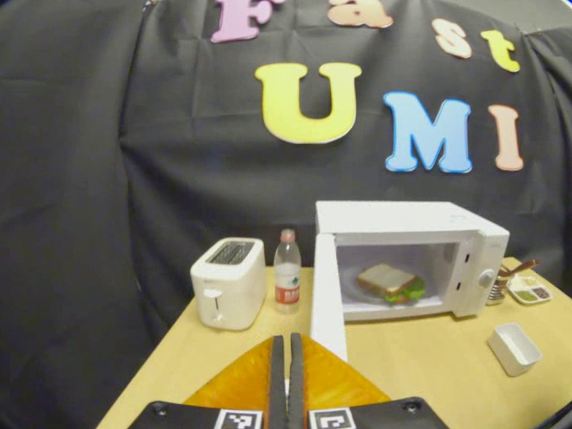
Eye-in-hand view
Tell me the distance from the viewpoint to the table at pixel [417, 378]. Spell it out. Thirty-six centimetres
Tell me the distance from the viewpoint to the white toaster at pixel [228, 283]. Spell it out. Fifty-one centimetres
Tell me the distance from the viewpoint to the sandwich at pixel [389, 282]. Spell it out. Sixty-one centimetres
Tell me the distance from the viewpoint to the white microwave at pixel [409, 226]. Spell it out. Fifty centimetres
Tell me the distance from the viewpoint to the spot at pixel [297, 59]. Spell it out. Seventy-six centimetres
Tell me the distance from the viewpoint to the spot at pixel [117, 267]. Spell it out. Seventy-two centimetres
